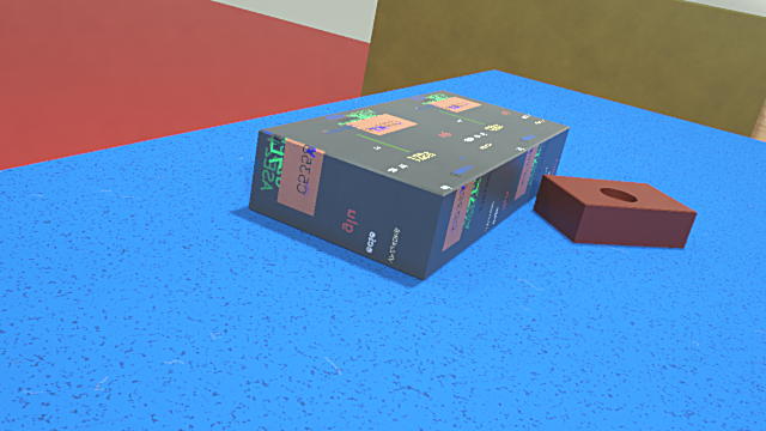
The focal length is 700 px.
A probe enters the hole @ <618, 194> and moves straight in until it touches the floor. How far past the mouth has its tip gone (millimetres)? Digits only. 4
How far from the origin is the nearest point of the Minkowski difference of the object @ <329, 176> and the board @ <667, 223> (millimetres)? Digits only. 5
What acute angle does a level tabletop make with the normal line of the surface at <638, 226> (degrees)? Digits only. 0
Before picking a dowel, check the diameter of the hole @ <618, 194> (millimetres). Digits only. 18
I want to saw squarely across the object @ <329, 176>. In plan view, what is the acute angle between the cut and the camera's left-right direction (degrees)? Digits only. 24
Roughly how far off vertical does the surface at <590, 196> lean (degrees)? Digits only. 90
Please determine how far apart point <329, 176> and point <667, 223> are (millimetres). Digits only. 174
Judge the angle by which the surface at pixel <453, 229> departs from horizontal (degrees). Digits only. 90
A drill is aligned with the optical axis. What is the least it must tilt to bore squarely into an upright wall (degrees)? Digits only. 21
